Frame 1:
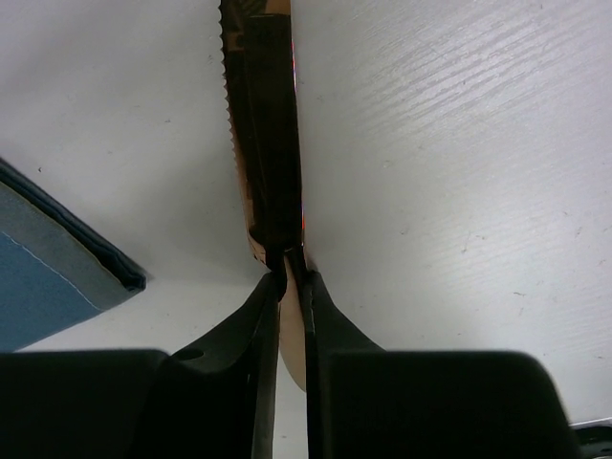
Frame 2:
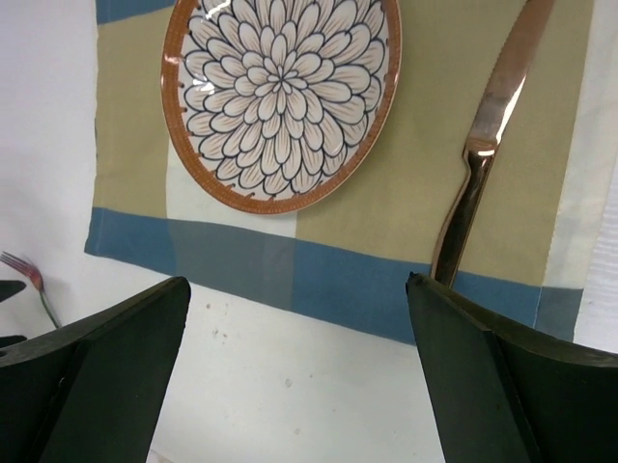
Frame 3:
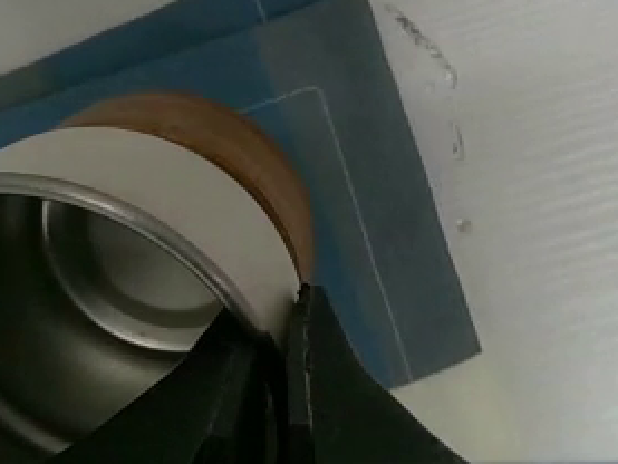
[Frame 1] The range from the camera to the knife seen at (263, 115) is 10.2 centimetres.
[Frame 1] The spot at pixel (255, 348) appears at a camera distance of 7.8 centimetres.
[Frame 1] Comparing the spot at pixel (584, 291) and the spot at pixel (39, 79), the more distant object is the spot at pixel (584, 291).
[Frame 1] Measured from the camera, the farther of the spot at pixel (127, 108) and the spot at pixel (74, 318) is the spot at pixel (74, 318).
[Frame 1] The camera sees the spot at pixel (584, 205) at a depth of 12.5 centimetres.
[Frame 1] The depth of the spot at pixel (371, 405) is 3.0 centimetres.
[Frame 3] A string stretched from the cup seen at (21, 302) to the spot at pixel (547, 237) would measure 13.5 centimetres.
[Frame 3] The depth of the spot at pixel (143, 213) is 12.5 centimetres.
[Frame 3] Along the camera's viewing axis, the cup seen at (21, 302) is 18.2 centimetres out.
